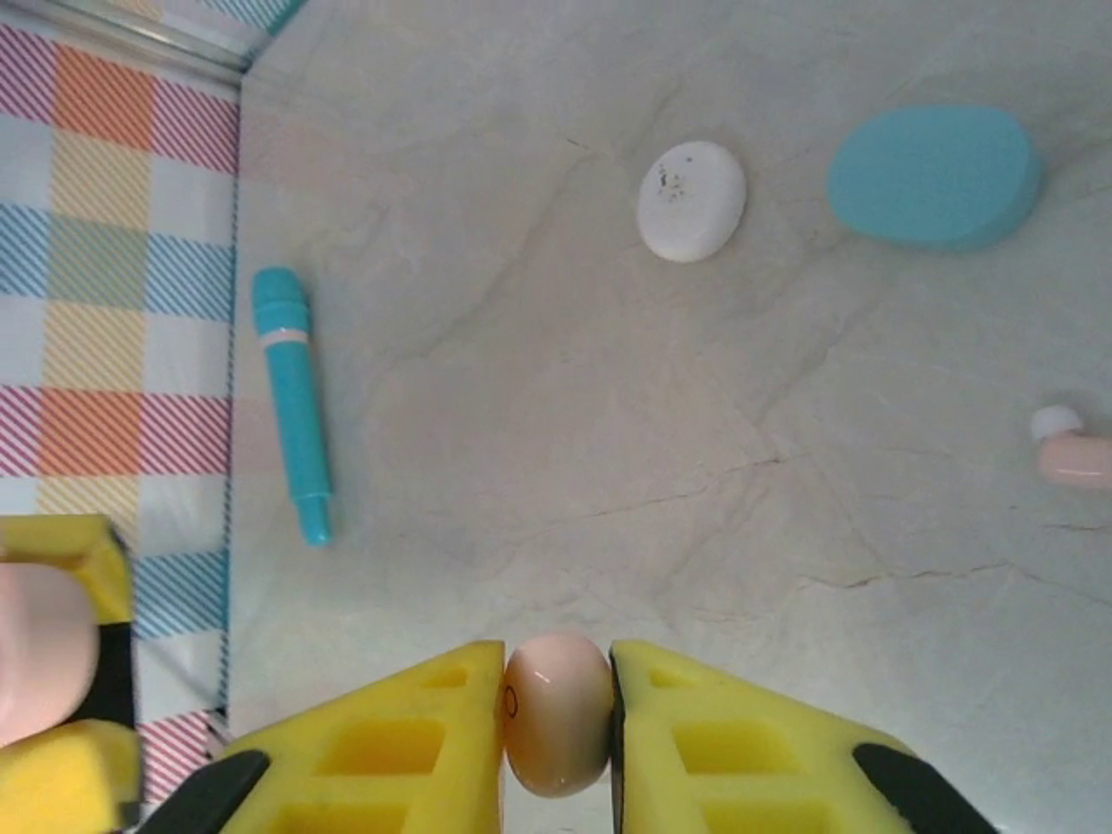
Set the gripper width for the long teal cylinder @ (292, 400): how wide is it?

1.3 inches.

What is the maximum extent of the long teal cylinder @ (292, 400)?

9.1 inches.

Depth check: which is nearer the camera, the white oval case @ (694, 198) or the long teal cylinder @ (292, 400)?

The white oval case.

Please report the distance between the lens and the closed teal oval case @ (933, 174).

8.1 inches.

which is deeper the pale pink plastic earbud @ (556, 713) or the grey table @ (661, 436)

The grey table.

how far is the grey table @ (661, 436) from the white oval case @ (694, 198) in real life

4.1 inches.

